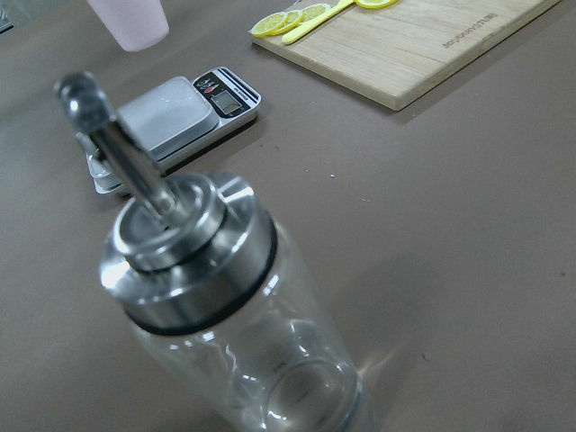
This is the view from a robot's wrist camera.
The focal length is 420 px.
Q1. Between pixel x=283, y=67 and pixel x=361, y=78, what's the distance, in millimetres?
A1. approximately 146 millimetres

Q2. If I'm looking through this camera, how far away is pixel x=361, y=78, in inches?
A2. approximately 16.9 inches

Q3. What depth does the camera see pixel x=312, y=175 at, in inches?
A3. approximately 14.8 inches

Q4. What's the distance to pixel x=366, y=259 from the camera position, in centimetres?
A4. approximately 29.5 centimetres

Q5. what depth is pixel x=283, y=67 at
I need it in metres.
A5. approximately 0.539 metres

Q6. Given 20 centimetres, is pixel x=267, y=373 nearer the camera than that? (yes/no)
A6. yes

